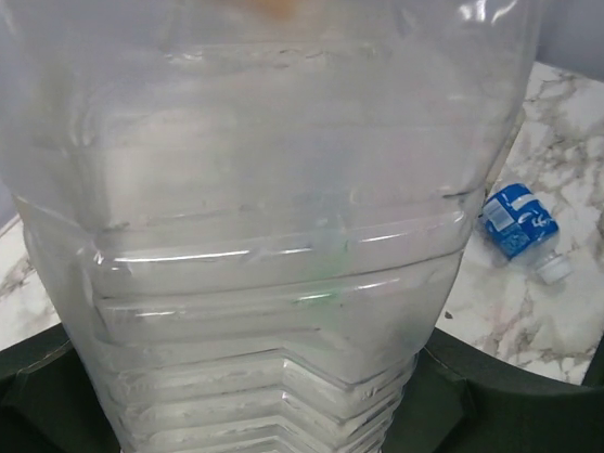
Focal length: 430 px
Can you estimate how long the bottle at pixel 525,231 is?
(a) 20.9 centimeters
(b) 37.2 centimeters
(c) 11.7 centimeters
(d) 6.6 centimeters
c

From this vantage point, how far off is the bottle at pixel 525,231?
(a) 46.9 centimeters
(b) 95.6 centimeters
a

